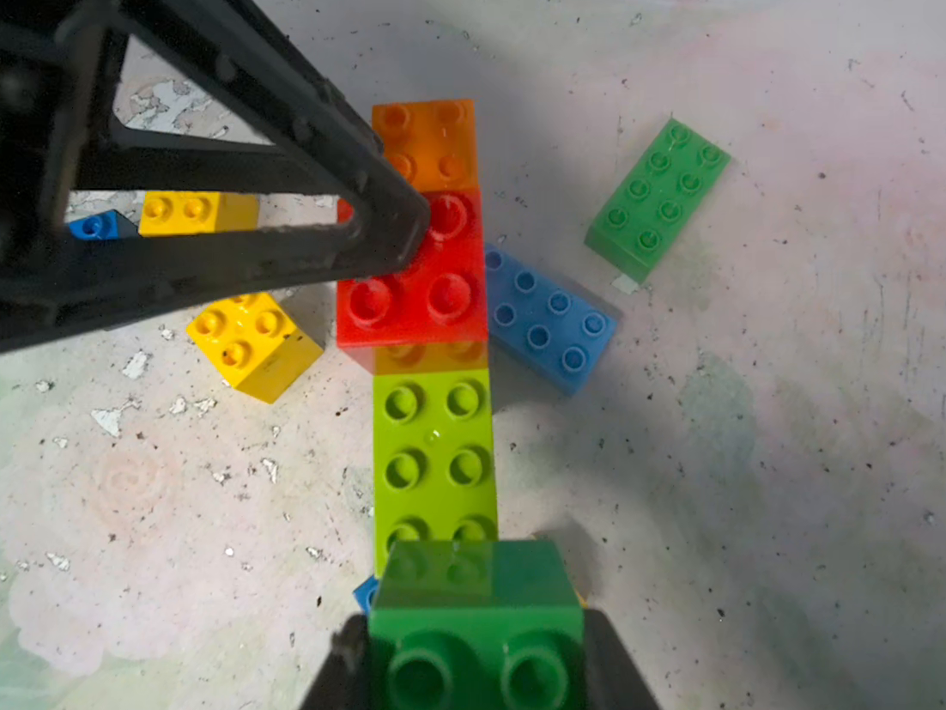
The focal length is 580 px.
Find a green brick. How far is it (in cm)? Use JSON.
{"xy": [651, 207], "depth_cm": 25.5}
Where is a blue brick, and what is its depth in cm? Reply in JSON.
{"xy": [548, 324], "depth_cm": 24.1}
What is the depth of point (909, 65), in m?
0.294
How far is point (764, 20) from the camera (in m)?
0.305
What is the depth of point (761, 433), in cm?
24.5
